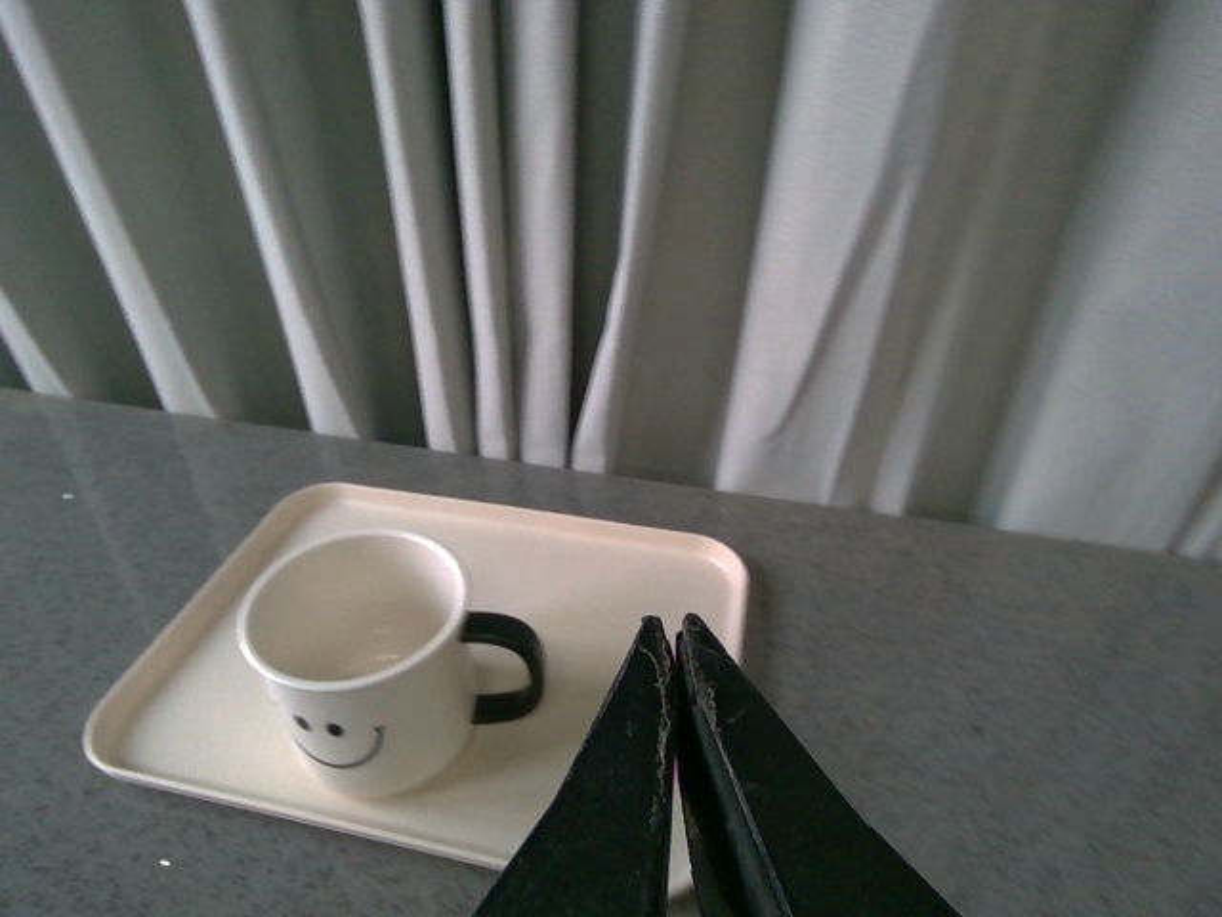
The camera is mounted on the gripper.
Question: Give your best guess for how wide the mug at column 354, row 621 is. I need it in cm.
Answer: 8.6cm.

